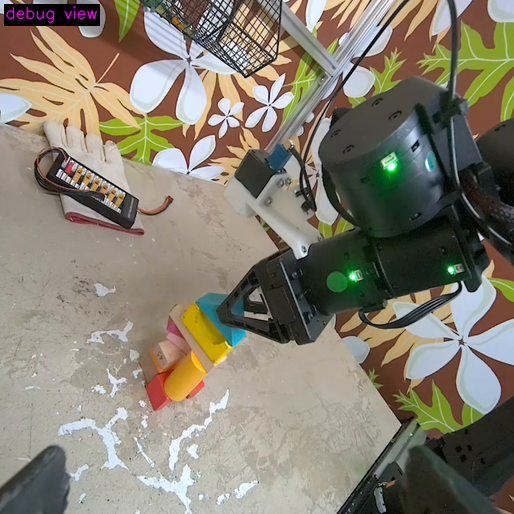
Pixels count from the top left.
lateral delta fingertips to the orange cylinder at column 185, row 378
5.0 cm to the left

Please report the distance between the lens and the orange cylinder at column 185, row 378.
36.7 cm

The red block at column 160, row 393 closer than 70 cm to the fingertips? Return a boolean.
true

